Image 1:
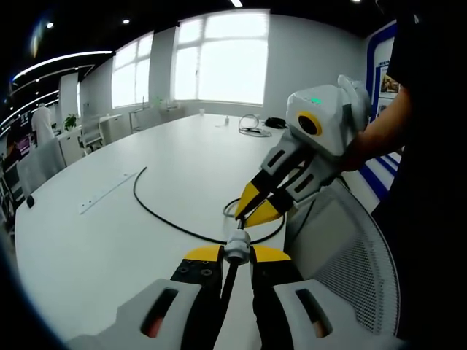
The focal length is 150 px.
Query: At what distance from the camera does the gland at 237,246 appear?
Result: around 10.7 cm
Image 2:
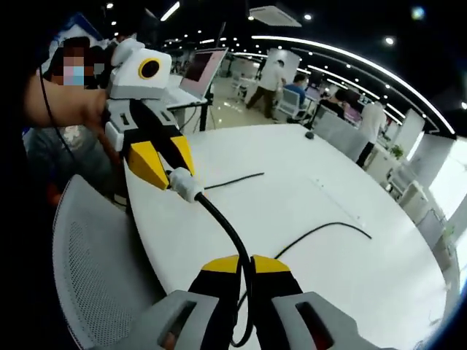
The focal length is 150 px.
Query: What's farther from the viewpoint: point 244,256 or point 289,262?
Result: point 289,262
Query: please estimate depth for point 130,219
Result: around 30.1 cm
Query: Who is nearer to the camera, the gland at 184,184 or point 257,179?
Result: the gland at 184,184
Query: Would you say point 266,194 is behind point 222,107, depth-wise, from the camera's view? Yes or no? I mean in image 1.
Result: no
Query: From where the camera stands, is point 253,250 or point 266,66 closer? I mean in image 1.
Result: point 253,250
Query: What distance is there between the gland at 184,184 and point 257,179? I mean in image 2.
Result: around 40.1 cm
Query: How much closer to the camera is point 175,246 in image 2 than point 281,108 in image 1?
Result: 188.0 cm
